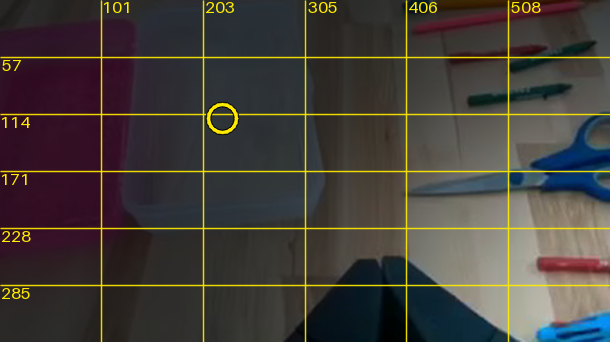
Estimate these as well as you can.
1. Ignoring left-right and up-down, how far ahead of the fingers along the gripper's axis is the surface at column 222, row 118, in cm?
35.4 centimetres from the fingertips.
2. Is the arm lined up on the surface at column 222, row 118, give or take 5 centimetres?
No.
